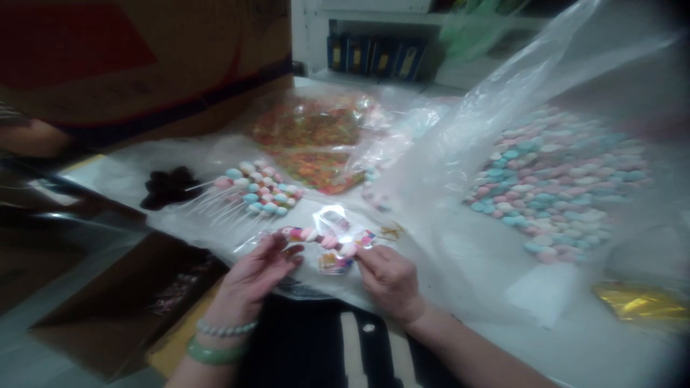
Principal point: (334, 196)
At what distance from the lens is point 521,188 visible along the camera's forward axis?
40.3 centimetres

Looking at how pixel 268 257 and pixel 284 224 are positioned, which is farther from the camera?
pixel 284 224

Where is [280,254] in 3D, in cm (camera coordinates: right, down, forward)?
(-9.7, 13.9, 30.8)

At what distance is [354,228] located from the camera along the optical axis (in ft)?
1.241

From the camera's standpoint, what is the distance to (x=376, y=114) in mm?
513

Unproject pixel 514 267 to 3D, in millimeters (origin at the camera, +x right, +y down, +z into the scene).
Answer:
(362, 189, 345)

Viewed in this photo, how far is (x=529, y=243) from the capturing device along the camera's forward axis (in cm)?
37.3

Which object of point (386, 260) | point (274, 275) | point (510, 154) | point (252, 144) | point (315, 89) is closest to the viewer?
point (386, 260)

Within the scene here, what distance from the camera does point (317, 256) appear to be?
0.348 metres

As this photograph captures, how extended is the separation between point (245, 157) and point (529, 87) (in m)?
0.536

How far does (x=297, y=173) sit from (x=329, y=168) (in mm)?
91

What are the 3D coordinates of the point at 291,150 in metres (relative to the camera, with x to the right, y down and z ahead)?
(-0.139, -0.191, 0.539)

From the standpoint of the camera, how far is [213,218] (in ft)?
1.195

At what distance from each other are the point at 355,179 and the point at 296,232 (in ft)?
0.823

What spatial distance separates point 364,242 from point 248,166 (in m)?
0.336

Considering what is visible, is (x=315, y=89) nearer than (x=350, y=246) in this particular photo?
No

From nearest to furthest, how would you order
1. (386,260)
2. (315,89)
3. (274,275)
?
1. (386,260)
2. (274,275)
3. (315,89)

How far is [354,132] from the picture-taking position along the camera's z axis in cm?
55.8

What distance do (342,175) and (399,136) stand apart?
7.90 inches

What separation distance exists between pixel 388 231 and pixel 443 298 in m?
0.175

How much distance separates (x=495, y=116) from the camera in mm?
186

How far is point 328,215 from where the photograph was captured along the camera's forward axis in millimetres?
404
